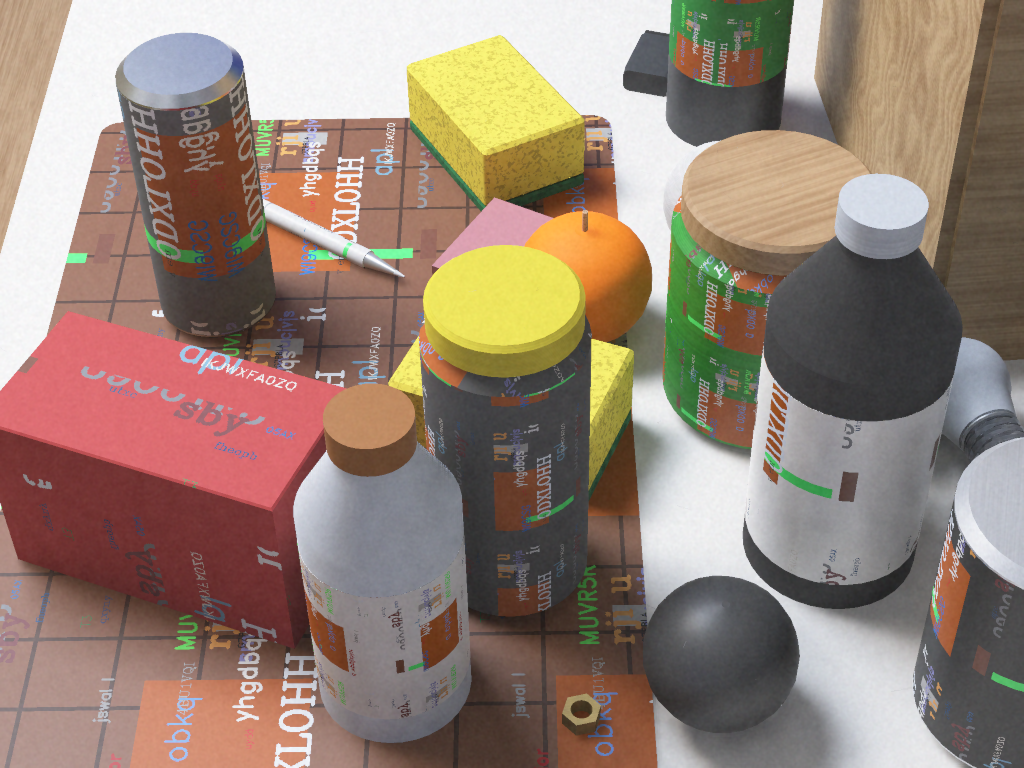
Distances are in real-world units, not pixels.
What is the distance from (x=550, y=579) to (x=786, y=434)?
10.7cm

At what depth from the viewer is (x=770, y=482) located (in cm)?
68.4

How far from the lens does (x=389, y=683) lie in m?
0.642

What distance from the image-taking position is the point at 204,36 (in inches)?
30.02

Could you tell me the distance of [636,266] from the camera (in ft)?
2.586

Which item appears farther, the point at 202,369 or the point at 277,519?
the point at 202,369

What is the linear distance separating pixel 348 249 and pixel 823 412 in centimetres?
29.6

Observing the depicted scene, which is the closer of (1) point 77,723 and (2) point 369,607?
(2) point 369,607

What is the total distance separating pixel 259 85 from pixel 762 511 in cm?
41.3

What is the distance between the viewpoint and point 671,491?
0.756 meters

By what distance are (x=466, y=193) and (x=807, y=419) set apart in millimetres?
300

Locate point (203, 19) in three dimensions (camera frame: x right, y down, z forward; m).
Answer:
(-0.173, -0.205, 1.017)

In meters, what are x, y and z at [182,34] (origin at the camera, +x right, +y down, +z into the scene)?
(-0.139, -0.147, 0.764)

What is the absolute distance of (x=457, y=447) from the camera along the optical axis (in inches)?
25.31

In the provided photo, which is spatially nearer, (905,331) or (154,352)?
(905,331)

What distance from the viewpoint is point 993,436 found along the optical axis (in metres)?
0.734

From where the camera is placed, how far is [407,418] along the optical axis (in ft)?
1.927
